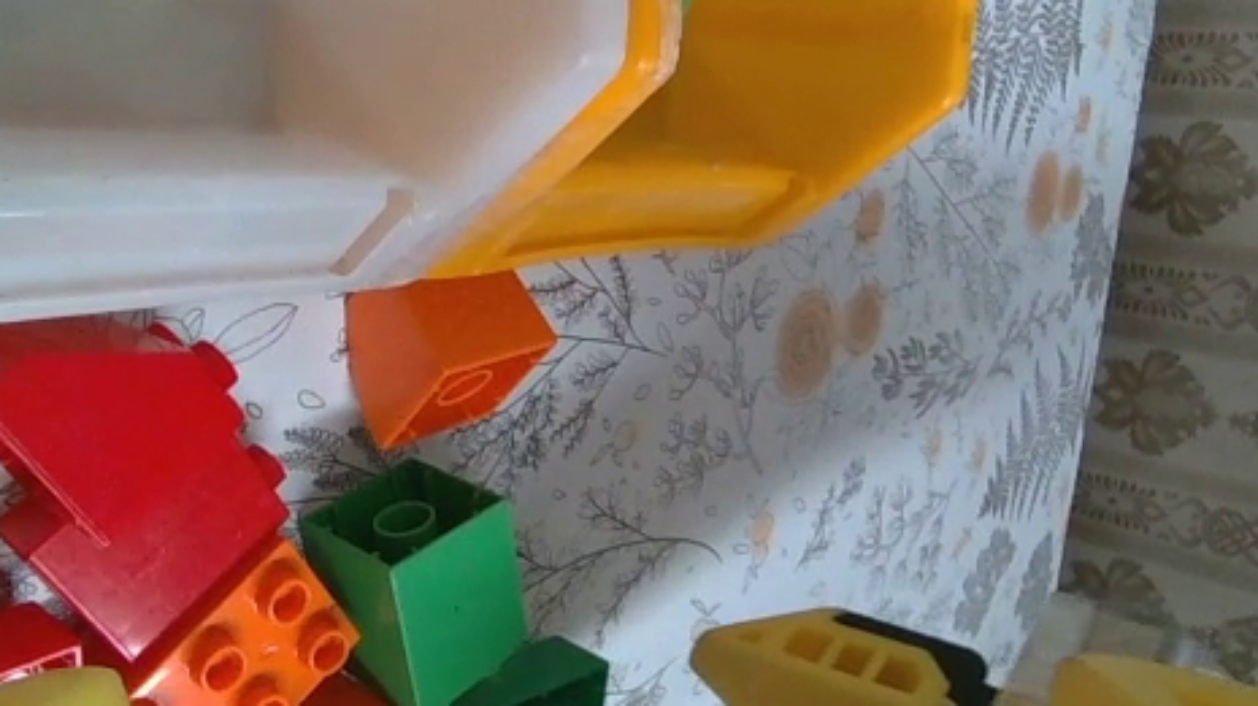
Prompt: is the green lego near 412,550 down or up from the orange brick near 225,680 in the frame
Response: Up

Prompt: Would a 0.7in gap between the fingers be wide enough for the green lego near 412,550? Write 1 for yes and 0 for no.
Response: 0

